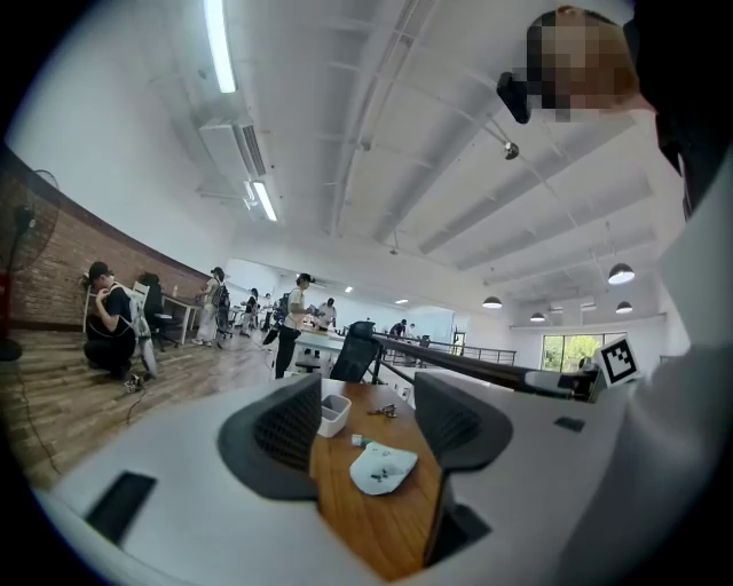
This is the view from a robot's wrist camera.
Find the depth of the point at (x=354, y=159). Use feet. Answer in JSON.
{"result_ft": 7.1}

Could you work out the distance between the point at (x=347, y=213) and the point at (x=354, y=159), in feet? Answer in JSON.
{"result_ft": 5.4}

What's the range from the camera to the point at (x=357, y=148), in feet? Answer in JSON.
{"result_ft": 6.4}

